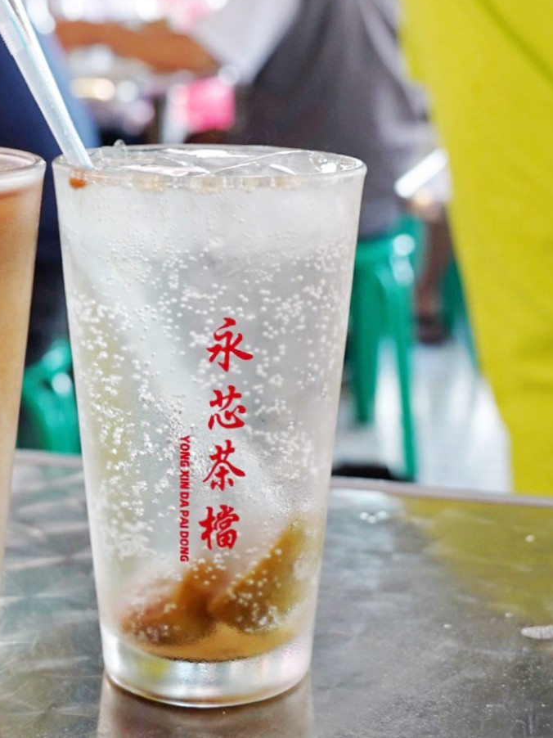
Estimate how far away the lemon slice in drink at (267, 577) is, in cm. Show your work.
Edge pixels: (212, 617), (306, 525)
True size ≈ 5.8 cm
Apparent size = √((306 - 212)² + (617 - 525)²) = 132 px
Focal length ≈ 1280 px
Depth = focal length · true size / apparent size = 1280 · 5.8 / 132 = 56.2 cm
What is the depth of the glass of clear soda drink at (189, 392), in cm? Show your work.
Edge pixels: (207, 145), (207, 706)
True size ≈ 24.3 cm
Apparent size = 706 - 145 = 561 px
Depth = focal length · true size / apparent size = 1280 · 24.3 / 561 = 55.4 cm
